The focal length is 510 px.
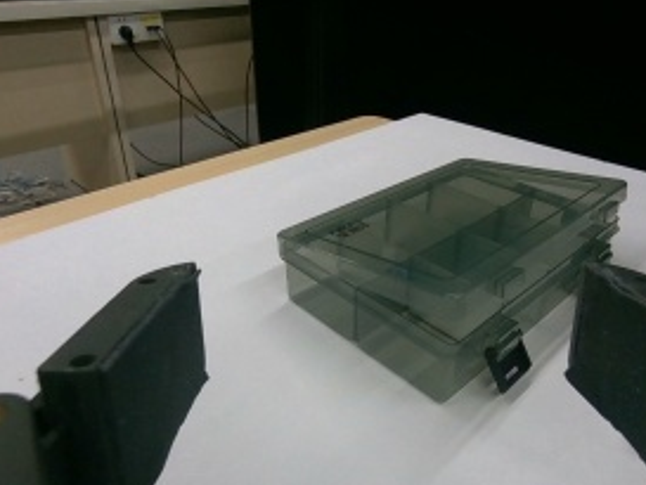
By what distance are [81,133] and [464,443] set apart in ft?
5.56

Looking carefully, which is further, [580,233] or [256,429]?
[580,233]

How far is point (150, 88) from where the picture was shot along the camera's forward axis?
1718 millimetres

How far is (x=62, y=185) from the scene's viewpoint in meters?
2.12

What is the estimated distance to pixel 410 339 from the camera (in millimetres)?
247

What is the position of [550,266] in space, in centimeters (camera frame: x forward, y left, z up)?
(28.4, -12.9, -1.3)

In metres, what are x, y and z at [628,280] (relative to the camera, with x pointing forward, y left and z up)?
(0.090, -0.056, -0.007)

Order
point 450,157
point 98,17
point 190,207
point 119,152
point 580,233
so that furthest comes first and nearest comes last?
1. point 119,152
2. point 98,17
3. point 450,157
4. point 190,207
5. point 580,233

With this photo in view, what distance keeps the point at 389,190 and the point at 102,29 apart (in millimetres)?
1492

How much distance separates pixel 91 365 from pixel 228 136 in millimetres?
1985

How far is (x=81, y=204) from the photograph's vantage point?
50.5 cm

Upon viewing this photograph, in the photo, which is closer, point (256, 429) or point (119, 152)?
point (256, 429)

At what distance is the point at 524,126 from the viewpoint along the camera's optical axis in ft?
3.44

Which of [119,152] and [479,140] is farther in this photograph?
[119,152]

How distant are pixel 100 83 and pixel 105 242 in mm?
1419

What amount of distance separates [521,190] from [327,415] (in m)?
0.24

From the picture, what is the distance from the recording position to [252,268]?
36.9cm

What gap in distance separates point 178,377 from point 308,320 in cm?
23.4

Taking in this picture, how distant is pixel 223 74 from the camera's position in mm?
1855

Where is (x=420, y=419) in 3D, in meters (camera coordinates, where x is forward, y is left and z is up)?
(0.248, -0.048, -0.087)

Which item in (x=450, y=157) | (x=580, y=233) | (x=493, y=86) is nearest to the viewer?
(x=580, y=233)

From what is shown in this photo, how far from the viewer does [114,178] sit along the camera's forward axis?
181.4 centimetres

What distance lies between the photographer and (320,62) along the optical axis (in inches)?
56.40
